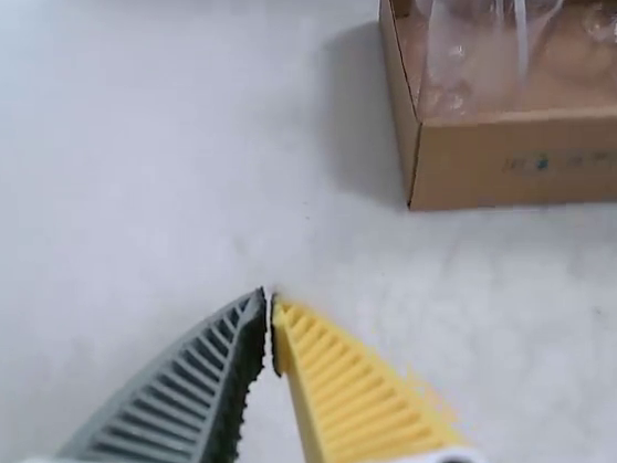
Question: Estimate the depth separation of the spot at (179, 179) relative to the spot at (90, 453).
Answer: ~233 mm.

Question: the spot at (111, 102) further from lens than the spot at (135, 356)
Answer: Yep.

Question: How far is the spot at (457, 380) from where the picture was taken?
Answer: ~224 mm.

Question: what is distance between the spot at (111, 102) and the spot at (457, 380)
Answer: ~303 mm.

Question: From where this photo was taken, how far away is the spot at (325, 28)?
Answer: ~394 mm.

Question: Where along the depth axis is the spot at (126, 267), counting from the camera?
Answer: ~274 mm.

